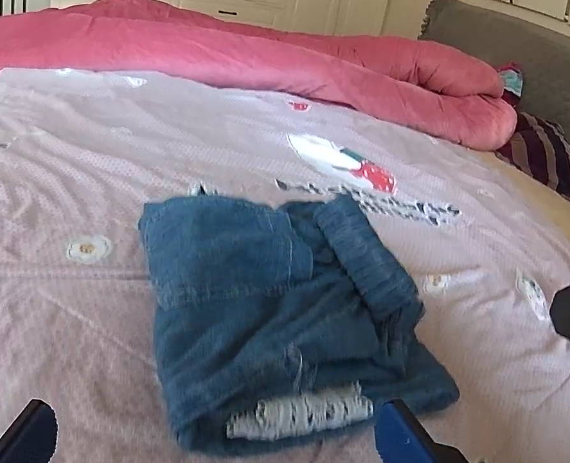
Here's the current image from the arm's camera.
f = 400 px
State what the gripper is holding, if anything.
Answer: Nothing
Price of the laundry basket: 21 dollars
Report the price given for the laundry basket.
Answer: 21 dollars
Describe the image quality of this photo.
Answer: The photo is fairly soft and slightly blurry, with fine details smeared.
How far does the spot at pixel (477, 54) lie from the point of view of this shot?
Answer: Roughly 65.3 inches.
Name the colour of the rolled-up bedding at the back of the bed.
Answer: Pink
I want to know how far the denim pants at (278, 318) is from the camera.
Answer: Roughly 7.5 inches.
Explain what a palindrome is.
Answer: A palindrome is a word or phrase that reads the same forwards and backwards.
